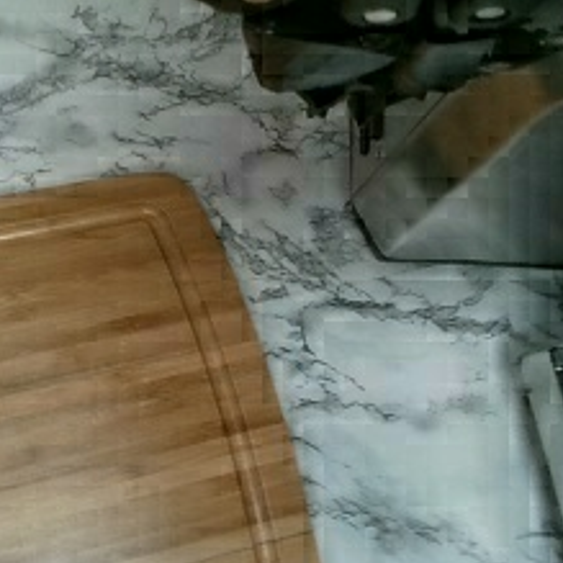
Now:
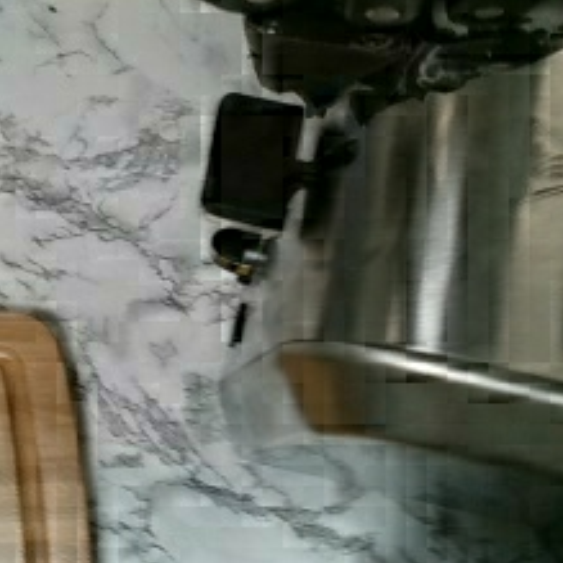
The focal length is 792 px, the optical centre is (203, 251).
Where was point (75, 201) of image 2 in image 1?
[169, 74]
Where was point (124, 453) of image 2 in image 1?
[269, 288]
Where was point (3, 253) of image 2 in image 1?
[114, 131]
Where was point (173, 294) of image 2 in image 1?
[279, 141]
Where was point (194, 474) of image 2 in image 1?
[336, 294]
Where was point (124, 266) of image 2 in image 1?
[228, 124]
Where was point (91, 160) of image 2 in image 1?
[174, 36]
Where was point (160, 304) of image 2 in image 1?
[270, 152]
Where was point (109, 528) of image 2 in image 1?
[272, 353]
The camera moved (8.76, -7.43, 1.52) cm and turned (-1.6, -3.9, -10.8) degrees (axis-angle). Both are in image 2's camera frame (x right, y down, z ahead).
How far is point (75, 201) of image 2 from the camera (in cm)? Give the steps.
In image 1: (169, 74)
Lens distortion: small
Corrected for the turn = (169, 74) rotated by (1.6, 3.9, 10.8) degrees = (259, 52)
Parallax in x = 259 - 75 = 184 px
Pixels from centre = 259 - 203 = 56 px
Depth = (focal length * move right - pixels from centre * move ahead) / parallax = (792 * 8.76 - 56 * 1.52) / 184 = (6937.92 - 85.12) / 184 = 6852.8 / 184 = 37.2 cm
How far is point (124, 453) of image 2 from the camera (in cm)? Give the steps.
In image 1: (269, 288)
Lens distortion: small
Corrected for the turn = (269, 288) rotated by (1.6, 3.9, 10.8) degrees = (317, 283)
Parallax in x = 317 - 124 = 193 px
Pixels from centre = 317 - 203 = 114 px
Depth = (focal length * move right - pixels from centre * move ahead) / parallax = (792 * 8.76 - 114 * 1.52) / 193 = (6937.92 - 173.28) / 193 = 6764.64 / 193 = 35.0 cm
